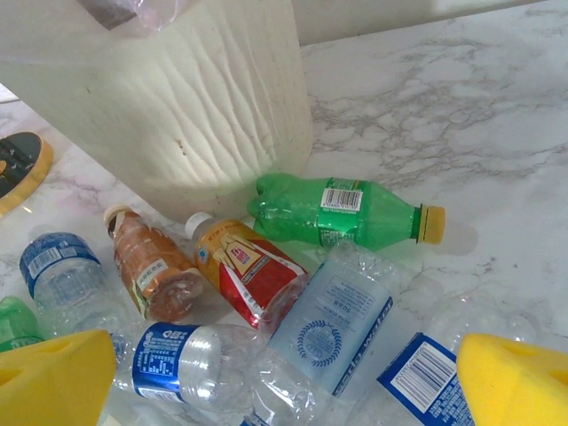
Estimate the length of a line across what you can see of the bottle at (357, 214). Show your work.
Actual span ≈ 16.0 cm
Edges: (247, 205), (444, 222)
Span in pixels = √((444 - 247)² + (222 - 205)²) = 198 px
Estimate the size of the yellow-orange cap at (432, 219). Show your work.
Actual span ≈ 2.9 cm
Edges: (429, 243), (434, 206)
Span in pixels = √((434 - 429)² + (243 - 206)²) = 37 px
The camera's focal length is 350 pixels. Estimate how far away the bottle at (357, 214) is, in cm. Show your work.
Depth = focal length · actual span / span in pixels = 350 · 16.0 / 198 = 28.3 cm
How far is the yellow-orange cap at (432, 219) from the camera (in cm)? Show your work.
Depth = focal length · actual span / span in pixels = 350 · 2.9 / 37 = 27.4 cm
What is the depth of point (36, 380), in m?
0.066
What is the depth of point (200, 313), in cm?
31.9
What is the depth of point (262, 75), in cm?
25.9
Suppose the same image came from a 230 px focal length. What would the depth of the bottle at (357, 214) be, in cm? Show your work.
Depth = focal length · actual span / span in pixels = 230 · 16.0 / 198 = 18.6 cm
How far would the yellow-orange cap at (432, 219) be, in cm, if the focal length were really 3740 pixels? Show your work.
Depth = focal length · actual span / span in pixels = 3740 · 2.9 / 37 = 293.1 cm
